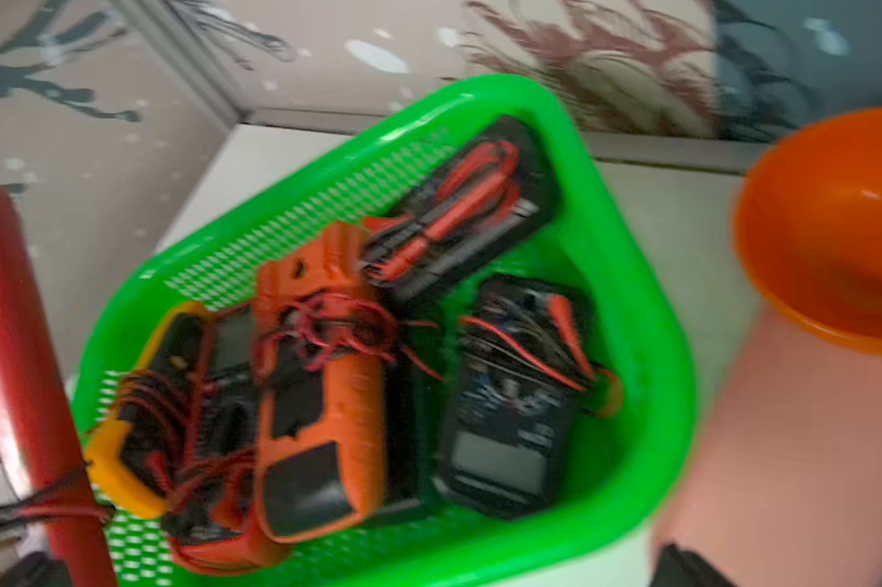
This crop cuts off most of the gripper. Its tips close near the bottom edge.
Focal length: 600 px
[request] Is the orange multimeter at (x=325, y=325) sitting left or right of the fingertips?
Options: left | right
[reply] left
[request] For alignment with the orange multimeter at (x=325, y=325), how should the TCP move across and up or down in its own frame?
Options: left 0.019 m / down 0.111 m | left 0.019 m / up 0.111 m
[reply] left 0.019 m / down 0.111 m
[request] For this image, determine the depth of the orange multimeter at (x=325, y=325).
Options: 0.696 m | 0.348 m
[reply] 0.348 m
